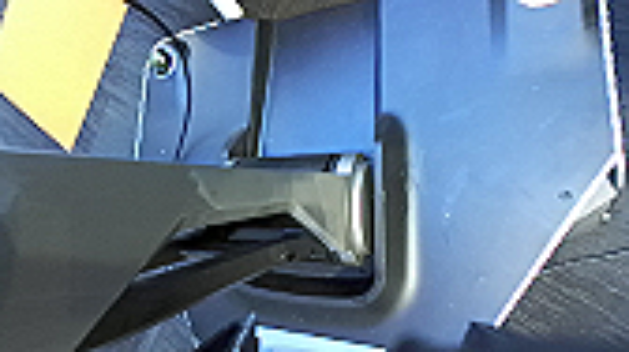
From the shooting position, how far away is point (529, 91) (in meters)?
0.352

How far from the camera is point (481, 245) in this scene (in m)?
0.349

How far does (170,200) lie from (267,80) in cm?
41.4

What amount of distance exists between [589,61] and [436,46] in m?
0.153

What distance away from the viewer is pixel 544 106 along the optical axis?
34.5cm

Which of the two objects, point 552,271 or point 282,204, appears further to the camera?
point 552,271

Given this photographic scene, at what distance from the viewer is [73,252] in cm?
10.6

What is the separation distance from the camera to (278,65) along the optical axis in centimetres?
52.2

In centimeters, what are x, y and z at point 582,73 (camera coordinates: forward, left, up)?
(33.5, -28.6, 11.0)

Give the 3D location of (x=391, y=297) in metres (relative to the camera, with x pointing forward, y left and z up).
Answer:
(0.376, -0.099, -0.137)

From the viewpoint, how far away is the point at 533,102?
0.349 metres

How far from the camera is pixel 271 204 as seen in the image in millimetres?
222

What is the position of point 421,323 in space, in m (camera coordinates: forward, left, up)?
(0.363, -0.129, -0.161)

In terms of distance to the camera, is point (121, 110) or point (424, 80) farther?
point (121, 110)

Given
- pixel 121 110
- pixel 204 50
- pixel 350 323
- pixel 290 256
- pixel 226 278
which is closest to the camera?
pixel 226 278

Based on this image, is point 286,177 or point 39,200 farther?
point 286,177

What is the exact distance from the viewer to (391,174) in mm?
392

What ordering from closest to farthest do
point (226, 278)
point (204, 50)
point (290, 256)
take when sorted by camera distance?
point (226, 278)
point (290, 256)
point (204, 50)

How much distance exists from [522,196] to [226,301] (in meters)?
0.391

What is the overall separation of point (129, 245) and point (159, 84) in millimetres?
520

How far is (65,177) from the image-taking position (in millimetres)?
104

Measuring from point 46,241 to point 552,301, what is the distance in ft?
2.357

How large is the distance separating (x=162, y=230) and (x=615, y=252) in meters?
0.698
